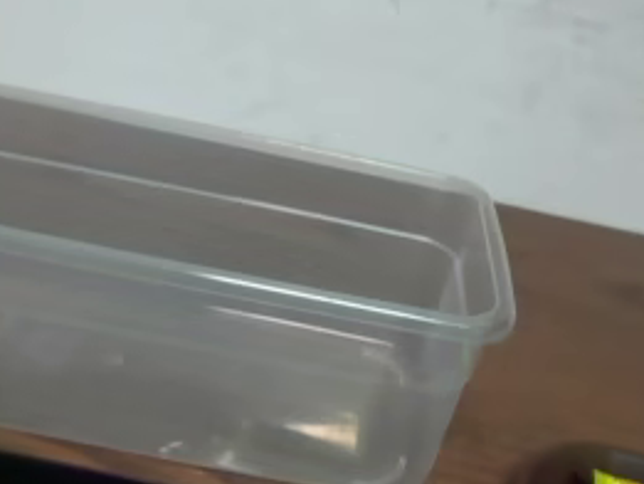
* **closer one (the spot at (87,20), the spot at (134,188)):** spot at (134,188)
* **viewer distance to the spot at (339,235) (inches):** 15.3
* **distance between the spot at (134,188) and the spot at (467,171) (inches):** 11.5
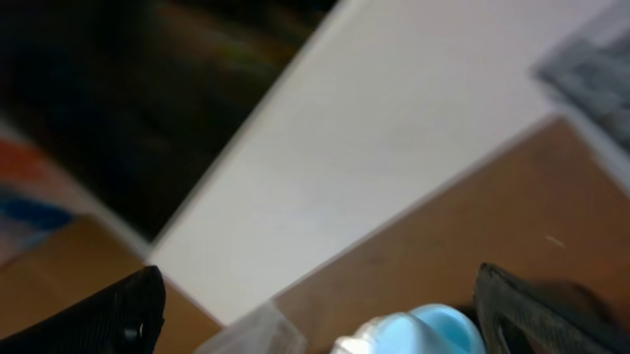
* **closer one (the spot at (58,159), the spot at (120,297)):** spot at (120,297)
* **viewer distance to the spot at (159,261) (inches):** 41.4
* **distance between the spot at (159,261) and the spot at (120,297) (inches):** 43.6
